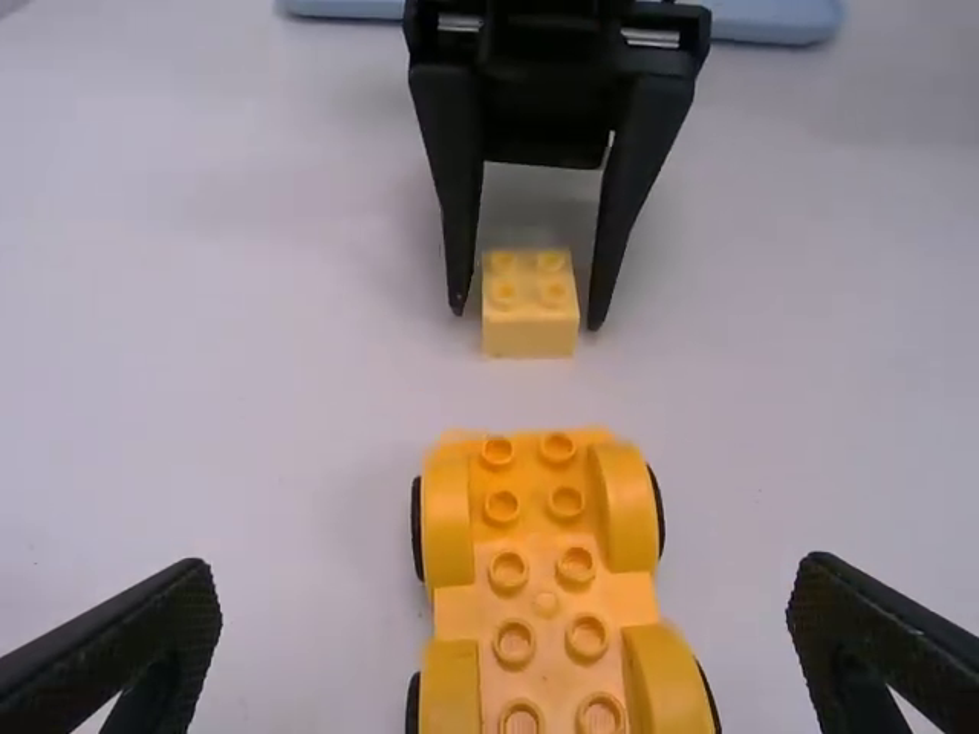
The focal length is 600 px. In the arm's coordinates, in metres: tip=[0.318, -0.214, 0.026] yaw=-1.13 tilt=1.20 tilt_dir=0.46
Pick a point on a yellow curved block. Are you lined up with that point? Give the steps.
Yellow curved block: at (664, 687)
Where the gripper would land, going straight down: (517, 665)
Gap right in the picture ≈ 0.028 m
Gap up in the picture ≈ -0.007 m
Picture right, in the arm's axes = (cos(yaw), sin(yaw)) = (cos(-1.13), sin(-1.13)) = (0.427, -0.904)
Picture up, in the arm's axes = (-sin(yaw), cos(yaw)) = (0.904, 0.427)
Move = gap right · picture right + gap up · picture up = 0.028 · (0.427, -0.904) + (-0.007) · (0.904, 0.427) = (0.006, -0.028) m
New position = tip + move = (0.318, -0.214) + (0.006, -0.028) = (0.324, -0.242) m
Distance to move = √(0.006² + (-0.028)²) = 0.029 m
Lined up (within 0.02 m)? 0.029 ≥ 0.02, so no
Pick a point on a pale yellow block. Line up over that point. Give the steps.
Pale yellow block: at (531, 317)
Where the gripper would land, going straight down: (517, 665)
Gap right in the picture ≈ 0.006 m
Gap up in the picture ≈ 0.110 m
Picture right, in the arm's axes = (cos(yaw), sin(yaw)) = (cos(-1.13), sin(-1.13)) = (0.427, -0.904)
Picture up, in the arm's axes = (-sin(yaw), cos(yaw)) = (0.904, 0.427)
Move = gap right · picture right + gap up · picture up = 0.006 · (0.427, -0.904) + 0.110 · (0.904, 0.427) = (0.102, 0.042) m
New position = tip + move = (0.318, -0.214) + (0.102, 0.042) = (0.420, -0.172) m
Distance to move = √(0.102² + 0.042²) = 0.110 m
Lined up before the move (within 0.02 m)? 0.110 ≥ 0.02, so no
